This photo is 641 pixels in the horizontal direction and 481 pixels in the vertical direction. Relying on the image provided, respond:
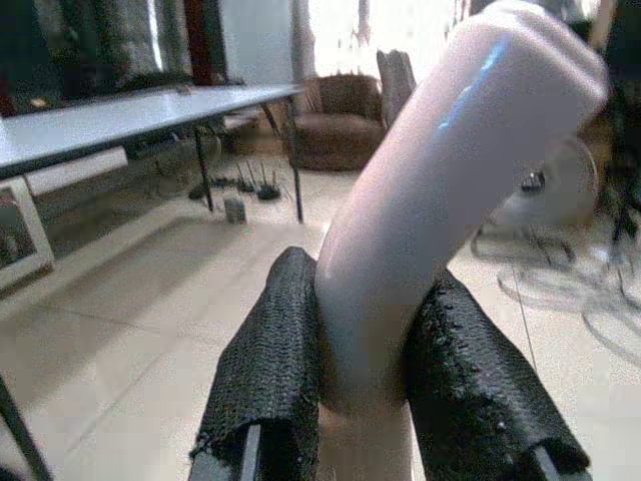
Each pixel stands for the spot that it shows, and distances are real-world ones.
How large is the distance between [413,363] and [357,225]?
25mm

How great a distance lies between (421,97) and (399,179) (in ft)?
0.047

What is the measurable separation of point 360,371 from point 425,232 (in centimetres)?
2.9

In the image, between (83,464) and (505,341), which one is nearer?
(505,341)

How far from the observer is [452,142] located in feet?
0.203

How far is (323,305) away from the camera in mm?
74

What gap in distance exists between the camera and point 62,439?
924 millimetres

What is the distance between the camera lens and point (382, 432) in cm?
8.1

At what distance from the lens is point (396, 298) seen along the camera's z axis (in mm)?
68

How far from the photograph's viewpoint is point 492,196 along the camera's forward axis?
0.067m

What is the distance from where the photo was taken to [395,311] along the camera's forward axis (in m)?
0.069

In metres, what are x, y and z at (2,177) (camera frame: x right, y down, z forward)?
(-0.550, -0.101, 0.697)

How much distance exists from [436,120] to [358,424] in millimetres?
59

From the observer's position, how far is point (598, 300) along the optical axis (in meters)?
1.222

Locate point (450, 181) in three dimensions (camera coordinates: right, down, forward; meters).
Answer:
(0.020, -0.008, 0.063)

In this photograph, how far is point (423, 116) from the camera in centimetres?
6.5

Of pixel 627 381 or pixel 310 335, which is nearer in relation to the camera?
pixel 310 335

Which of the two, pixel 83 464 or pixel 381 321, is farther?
pixel 83 464

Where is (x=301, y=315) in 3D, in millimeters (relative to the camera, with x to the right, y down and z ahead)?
(-3, 13, 68)

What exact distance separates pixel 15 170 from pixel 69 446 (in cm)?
61.8

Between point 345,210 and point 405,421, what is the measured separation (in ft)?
0.148
